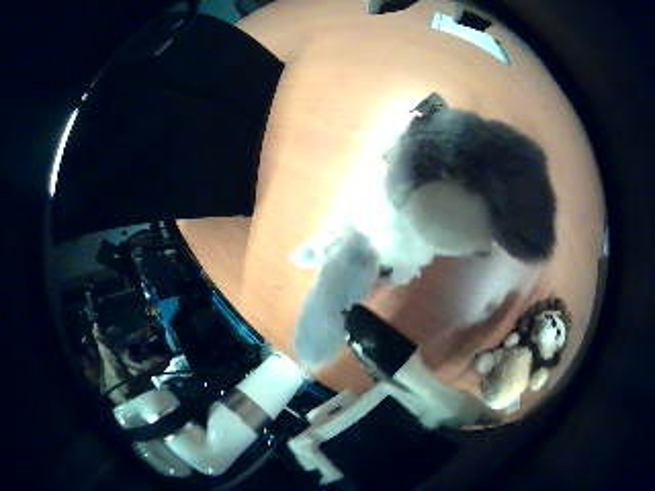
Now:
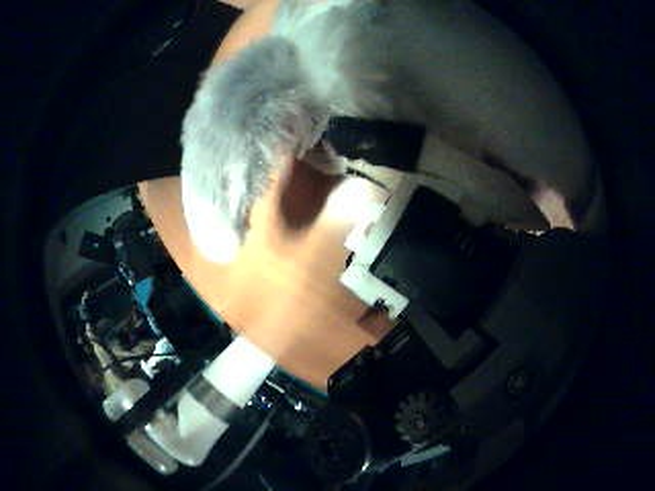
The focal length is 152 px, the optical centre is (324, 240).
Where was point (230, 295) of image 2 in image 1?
[283, 314]
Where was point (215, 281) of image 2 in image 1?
[270, 303]
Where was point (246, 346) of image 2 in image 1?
[284, 361]
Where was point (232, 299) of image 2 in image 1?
[284, 318]
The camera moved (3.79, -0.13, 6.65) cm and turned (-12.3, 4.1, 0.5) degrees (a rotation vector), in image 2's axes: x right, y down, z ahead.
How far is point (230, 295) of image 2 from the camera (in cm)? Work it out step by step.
In image 1: (283, 314)
Lens distortion: too large to triangulate
Depth by eye ~ 16.3 cm
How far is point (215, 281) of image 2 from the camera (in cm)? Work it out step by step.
In image 1: (270, 303)
Lens distortion: too large to triangulate
Depth by eye ~ 16.7 cm
